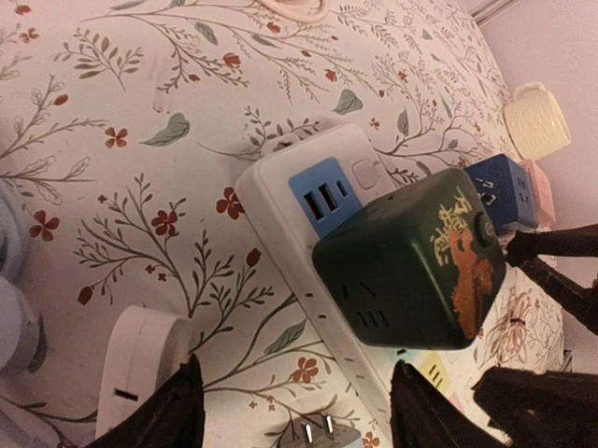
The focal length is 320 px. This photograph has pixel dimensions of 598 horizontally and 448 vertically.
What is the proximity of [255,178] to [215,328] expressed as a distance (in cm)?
7.1

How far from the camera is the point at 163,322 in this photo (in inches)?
3.28

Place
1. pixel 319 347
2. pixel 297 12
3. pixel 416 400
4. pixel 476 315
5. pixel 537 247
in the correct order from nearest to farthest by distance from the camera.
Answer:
pixel 416 400
pixel 476 315
pixel 537 247
pixel 319 347
pixel 297 12

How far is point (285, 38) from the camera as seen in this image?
20.6 cm

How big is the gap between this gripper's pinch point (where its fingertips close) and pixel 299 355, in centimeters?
6.6

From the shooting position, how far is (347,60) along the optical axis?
235mm

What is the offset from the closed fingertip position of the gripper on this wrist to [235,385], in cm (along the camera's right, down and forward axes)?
(-2.9, 2.8, 4.3)

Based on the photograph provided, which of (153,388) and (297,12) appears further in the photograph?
(297,12)

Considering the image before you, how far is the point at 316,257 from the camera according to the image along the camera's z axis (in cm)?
13.2

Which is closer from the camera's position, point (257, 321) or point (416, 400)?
point (416, 400)

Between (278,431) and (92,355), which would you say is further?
(278,431)

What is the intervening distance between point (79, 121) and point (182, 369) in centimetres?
12.5

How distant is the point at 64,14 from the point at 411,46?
0.33m

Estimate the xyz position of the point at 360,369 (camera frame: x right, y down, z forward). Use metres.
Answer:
(0.032, 0.076, 0.149)

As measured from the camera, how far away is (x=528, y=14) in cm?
44.9

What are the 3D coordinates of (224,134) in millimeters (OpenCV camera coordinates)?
(-39, -46, 165)

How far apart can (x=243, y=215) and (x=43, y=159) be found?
0.10 meters

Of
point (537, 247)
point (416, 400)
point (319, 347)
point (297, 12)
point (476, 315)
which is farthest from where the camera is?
point (297, 12)

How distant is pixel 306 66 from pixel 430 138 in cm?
13.3

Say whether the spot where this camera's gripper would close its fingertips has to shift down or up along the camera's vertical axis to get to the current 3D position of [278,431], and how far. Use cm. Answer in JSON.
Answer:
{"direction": "down", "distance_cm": 5.8}

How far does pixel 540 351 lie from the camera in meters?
0.32

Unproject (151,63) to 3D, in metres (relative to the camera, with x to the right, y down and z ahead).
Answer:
(-0.081, -0.088, 0.151)

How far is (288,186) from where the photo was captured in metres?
0.14

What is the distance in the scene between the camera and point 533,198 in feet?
0.78

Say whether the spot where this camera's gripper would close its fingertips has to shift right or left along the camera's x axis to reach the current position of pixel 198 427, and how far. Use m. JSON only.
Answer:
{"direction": "left", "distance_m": 0.032}

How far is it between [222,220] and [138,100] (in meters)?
0.08

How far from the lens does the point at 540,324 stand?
0.33 metres
